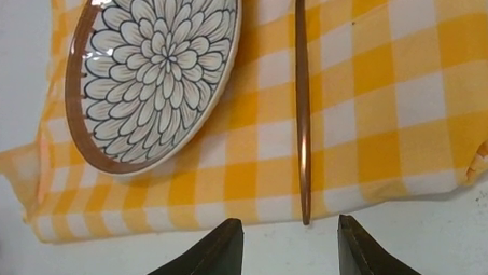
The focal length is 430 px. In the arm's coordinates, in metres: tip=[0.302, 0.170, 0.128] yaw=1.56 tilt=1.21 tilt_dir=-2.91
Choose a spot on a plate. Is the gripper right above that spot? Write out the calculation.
Plate: pixel (154, 43)
Where the gripper would land: (400, 247)
Offset right in the picture: about -0.198 m
Offset up in the picture: about 0.183 m
Picture right, in the arm's axes = (cos(yaw), sin(yaw)) = (cos(1.56), sin(1.56)) = (0.011, 1.000)
Picture up, in the arm's axes = (-sin(yaw), cos(yaw)) = (-1.000, 0.011)
Move = offset right * picture right + offset up * picture up = -0.198 * (0.011, 1.000) + 0.183 * (-1.000, 0.011) = (-0.185, -0.196) m
Target = tip + move = (0.302, 0.170) + (-0.185, -0.196) = (0.117, -0.026) m
Length of the move = sqrt((-0.185)^2 + (-0.196)^2) = 0.270 m
Lined up (within 0.02 m)? 0.270 >= 0.02, so no
